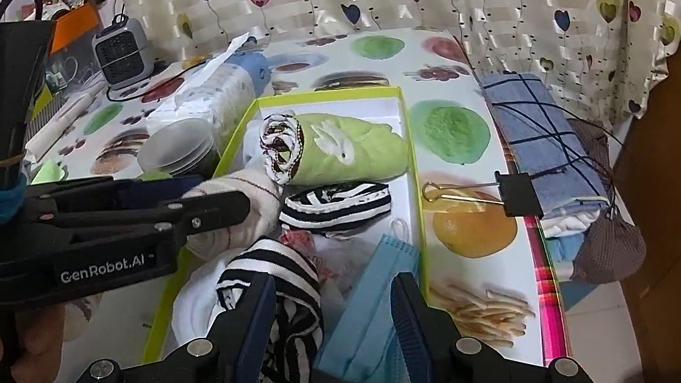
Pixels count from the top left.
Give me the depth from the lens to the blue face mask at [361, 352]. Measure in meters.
0.143 m.
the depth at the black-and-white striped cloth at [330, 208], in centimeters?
20.5 cm.
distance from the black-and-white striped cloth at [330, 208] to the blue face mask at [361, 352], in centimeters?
9.1 cm.
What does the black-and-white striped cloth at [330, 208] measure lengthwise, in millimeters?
72 mm.
